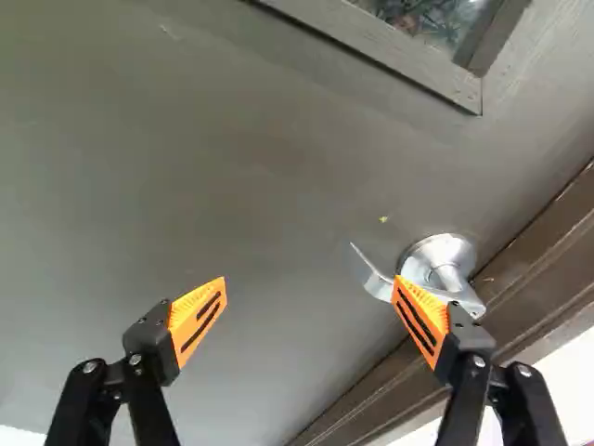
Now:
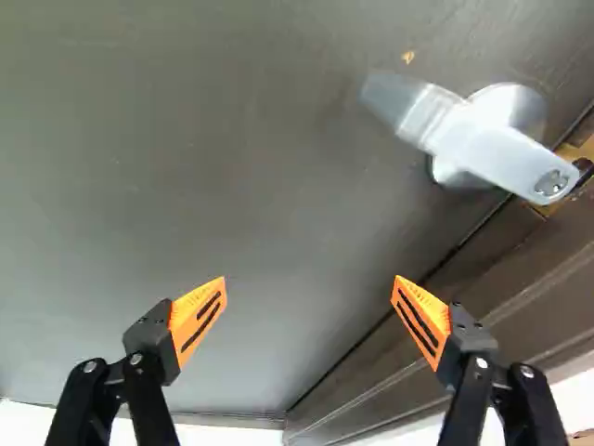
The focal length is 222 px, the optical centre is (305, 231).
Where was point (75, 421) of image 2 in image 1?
on the gripper
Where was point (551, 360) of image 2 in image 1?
hidden
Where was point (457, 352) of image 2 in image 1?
on the gripper
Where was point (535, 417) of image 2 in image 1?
on the gripper
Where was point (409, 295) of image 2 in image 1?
on the gripper
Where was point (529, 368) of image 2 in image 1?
on the gripper
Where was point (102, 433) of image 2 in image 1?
on the gripper
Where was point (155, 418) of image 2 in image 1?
on the gripper
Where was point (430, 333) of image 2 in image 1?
on the gripper
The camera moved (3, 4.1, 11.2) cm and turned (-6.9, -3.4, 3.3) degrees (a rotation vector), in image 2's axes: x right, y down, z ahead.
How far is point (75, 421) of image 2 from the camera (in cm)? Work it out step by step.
In image 1: it moves with the camera, so can't triangulate
Estimated depth ≈ 7.8 cm
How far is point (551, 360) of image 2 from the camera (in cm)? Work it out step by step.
In image 1: hidden, so can't triangulate
Estimated depth ≈ 15.7 cm
